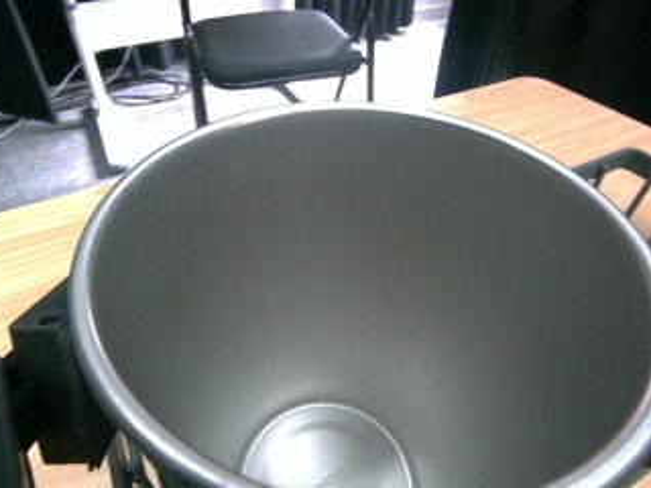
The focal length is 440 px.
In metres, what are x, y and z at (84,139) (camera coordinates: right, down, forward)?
(-0.877, -0.381, 1.557)

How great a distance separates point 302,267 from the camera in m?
0.105

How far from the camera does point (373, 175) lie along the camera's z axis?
3.77 inches

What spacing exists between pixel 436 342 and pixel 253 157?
59mm

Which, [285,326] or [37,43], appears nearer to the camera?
[285,326]

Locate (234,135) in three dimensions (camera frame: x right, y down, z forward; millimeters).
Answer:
(-17, -21, 84)

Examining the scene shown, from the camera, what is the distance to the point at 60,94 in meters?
1.730

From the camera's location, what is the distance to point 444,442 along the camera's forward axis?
102 mm

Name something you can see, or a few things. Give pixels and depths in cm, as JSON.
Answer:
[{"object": "steel cup", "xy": [381, 295], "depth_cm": 10.9}]

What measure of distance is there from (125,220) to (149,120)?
177.7 centimetres

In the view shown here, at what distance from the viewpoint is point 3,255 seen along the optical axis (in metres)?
0.278

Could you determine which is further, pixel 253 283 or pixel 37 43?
pixel 37 43

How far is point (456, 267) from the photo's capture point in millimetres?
97

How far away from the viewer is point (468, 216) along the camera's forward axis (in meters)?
0.092

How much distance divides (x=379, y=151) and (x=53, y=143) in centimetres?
177.5

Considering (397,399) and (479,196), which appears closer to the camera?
(479,196)

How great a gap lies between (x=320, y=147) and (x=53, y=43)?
6.860 feet

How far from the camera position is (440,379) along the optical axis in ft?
0.342
